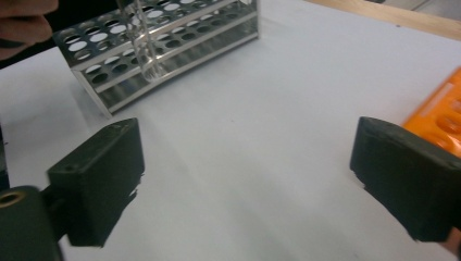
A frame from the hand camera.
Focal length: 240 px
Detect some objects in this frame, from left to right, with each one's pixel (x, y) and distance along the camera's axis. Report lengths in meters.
1. metal test tube rack: [186, 34]; 0.298 m
2. orange plastic rack: [437, 121]; 0.161 m

